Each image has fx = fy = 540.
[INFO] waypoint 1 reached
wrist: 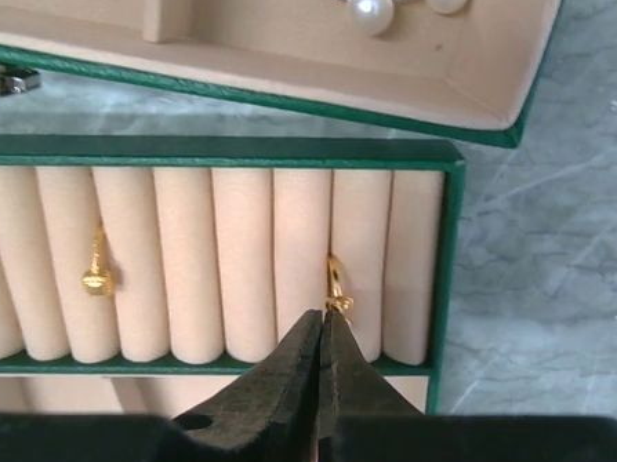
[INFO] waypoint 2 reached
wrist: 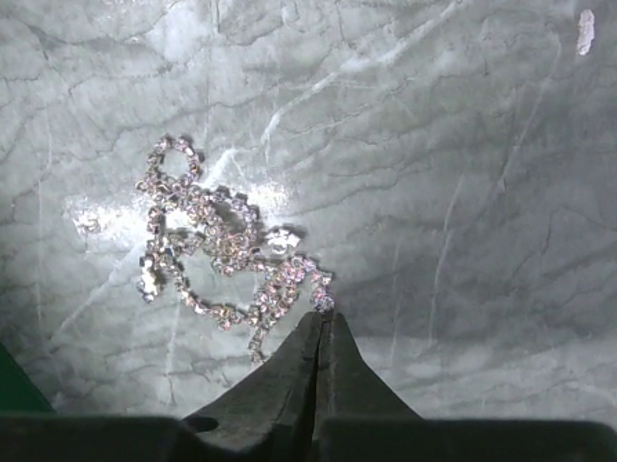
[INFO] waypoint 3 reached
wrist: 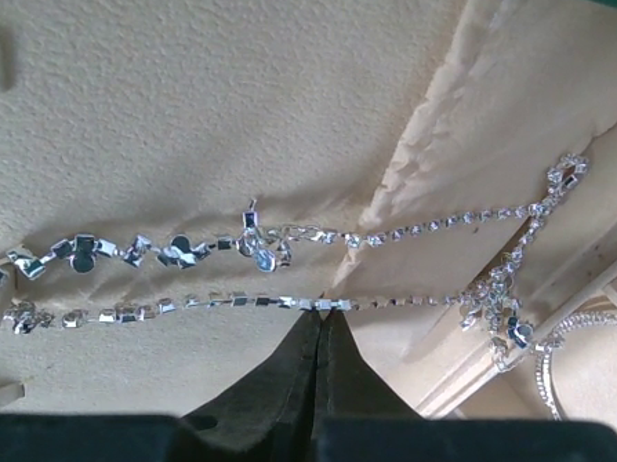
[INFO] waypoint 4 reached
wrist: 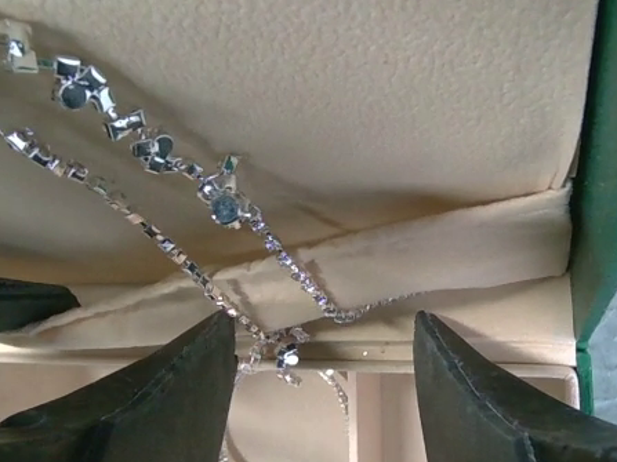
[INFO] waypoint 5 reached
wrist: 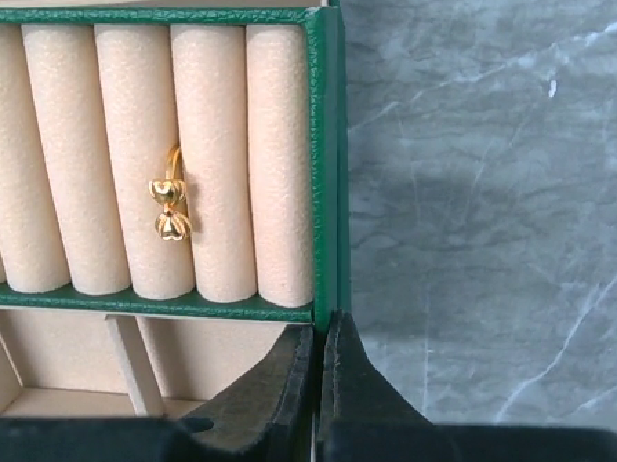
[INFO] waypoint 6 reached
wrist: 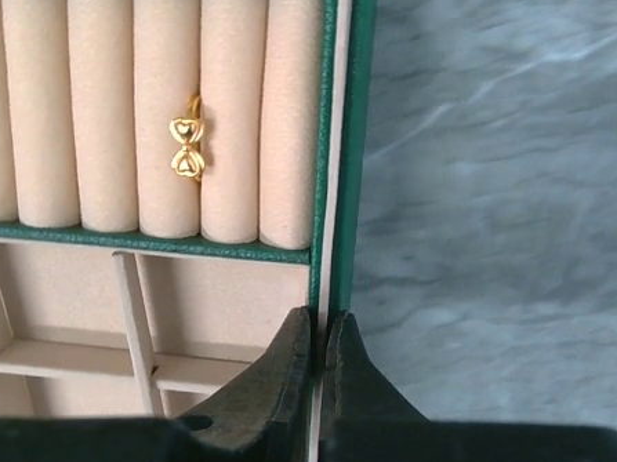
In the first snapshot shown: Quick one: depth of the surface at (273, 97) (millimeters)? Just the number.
100

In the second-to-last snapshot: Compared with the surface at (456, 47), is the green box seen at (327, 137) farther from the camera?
No

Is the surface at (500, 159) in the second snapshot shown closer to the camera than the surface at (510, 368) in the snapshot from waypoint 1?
Yes

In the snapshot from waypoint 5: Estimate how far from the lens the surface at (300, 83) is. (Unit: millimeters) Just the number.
114

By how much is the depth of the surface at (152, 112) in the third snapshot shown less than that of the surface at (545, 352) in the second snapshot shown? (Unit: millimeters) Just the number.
66

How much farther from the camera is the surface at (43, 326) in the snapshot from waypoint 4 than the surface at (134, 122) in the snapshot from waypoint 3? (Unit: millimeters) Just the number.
86

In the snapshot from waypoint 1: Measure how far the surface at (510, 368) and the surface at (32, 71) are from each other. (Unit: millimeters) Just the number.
169

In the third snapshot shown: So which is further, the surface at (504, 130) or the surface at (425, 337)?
surface at (425, 337)

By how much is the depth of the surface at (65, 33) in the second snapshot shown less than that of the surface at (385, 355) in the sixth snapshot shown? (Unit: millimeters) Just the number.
77

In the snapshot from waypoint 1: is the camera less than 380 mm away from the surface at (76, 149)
Yes

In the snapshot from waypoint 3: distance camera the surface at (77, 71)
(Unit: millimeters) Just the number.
72

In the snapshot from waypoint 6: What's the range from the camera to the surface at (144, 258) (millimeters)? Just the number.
169

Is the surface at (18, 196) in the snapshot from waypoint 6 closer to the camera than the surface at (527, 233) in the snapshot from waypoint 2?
No

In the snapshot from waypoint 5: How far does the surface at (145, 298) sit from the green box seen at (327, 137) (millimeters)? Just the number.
59

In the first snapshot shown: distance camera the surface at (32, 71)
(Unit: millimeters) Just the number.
111

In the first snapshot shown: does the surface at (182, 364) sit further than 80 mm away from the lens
Yes

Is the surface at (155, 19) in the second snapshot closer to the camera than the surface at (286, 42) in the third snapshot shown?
No

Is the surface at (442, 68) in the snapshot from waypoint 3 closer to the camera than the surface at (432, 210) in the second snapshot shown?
Yes

